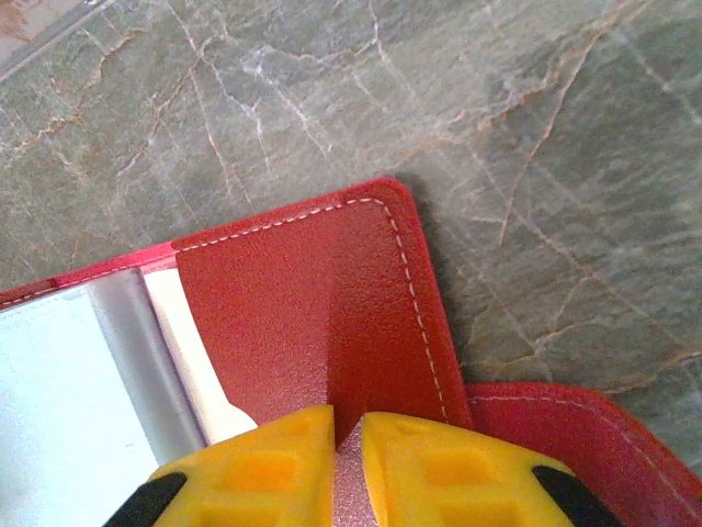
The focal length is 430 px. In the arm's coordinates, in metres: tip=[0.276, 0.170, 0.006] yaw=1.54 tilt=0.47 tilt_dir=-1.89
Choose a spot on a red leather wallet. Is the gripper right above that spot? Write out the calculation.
Red leather wallet: pixel (313, 295)
Spot straight below the gripper: (357, 421)
Gap right in the image ~ -0.008 m
Gap up in the image ~ 0.030 m
Image right, in the arm's axes = (cos(yaw), sin(yaw)) = (cos(1.54), sin(1.54)) = (0.031, 1.000)
Image up, in the arm's axes = (-sin(yaw), cos(yaw)) = (-1.000, 0.031)
Move = gap right * image right + gap up * image up = -0.008 * (0.031, 1.000) + 0.030 * (-1.000, 0.031) = (-0.030, -0.007) m
New position = tip + move = (0.276, 0.170) + (-0.030, -0.007) = (0.246, 0.163) m
Distance to move = sqrt((-0.030)**2 + (-0.007)**2) = 0.031 m
Lined up (within 0.02 m)? 0.031 >= 0.02, so no
